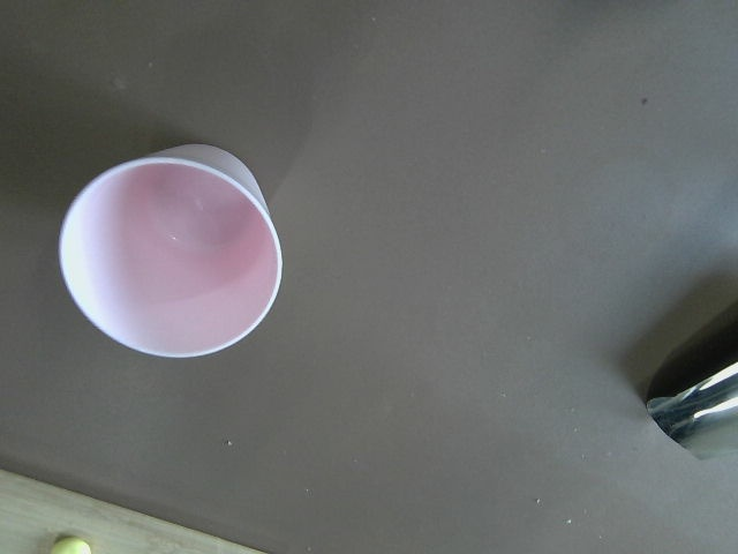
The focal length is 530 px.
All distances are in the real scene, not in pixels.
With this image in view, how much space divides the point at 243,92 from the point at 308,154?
0.135 ft

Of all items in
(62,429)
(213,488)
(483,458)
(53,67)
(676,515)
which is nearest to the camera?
(53,67)

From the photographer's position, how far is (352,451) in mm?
350

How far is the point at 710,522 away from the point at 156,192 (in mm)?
491

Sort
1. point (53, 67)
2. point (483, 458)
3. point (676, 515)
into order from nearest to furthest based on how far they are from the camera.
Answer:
point (53, 67) → point (483, 458) → point (676, 515)

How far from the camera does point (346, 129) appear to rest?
263 millimetres

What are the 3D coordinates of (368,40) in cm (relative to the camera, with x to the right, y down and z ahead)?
(-0.1, -10.9, 24.8)

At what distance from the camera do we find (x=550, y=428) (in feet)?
1.204

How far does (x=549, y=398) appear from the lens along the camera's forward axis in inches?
14.01

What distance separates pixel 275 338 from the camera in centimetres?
30.6

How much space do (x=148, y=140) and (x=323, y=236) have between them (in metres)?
0.096

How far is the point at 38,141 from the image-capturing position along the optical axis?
0.804 feet

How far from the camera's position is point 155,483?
33.7cm

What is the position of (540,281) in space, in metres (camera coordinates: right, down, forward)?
(0.101, 0.003, 0.316)

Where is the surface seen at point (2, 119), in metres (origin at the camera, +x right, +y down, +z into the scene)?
(-0.166, -0.070, 0.239)

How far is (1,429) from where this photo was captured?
12.02 inches

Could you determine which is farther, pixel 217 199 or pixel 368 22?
pixel 217 199

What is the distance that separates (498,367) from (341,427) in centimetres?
10.7

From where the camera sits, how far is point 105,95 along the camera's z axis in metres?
0.241

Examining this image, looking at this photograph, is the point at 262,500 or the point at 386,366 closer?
the point at 386,366

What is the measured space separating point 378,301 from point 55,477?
0.738 ft

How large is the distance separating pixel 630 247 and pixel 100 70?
11.59 inches
